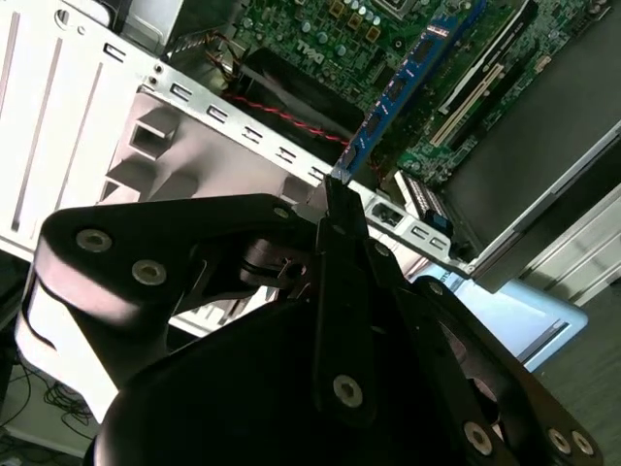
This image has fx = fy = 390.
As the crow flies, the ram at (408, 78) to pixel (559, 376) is 82.1 in.
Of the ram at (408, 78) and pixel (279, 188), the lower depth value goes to the ram at (408, 78).
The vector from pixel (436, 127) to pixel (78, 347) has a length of 13.4 in.
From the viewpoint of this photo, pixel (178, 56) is 9.3 in away.
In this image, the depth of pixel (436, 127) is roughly 13.8 in.
